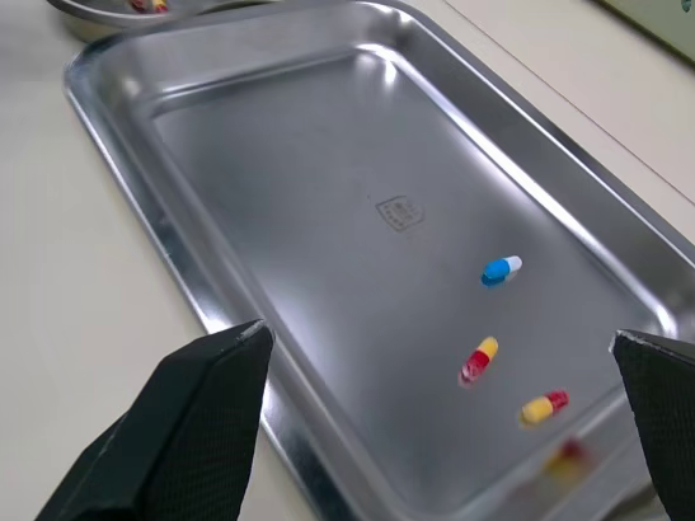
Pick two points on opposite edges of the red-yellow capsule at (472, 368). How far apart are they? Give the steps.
True size ≈ 2.4 cm
Edges: (461, 384), (495, 339)
Size in the image = √((495 - 461)² + (384 - 339)²) = 56 px
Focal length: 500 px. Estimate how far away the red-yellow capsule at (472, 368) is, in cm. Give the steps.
Distance = focal length × true size / size in the image = 500 × 2.4 / 56 = 21.4 cm
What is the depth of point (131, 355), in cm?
18.7
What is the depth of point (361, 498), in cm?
15.8
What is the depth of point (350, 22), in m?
0.308
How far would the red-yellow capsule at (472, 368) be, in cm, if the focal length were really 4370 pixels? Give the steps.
Distance = focal length × true size / size in the image = 4370 × 2.4 / 56 = 187.3 cm
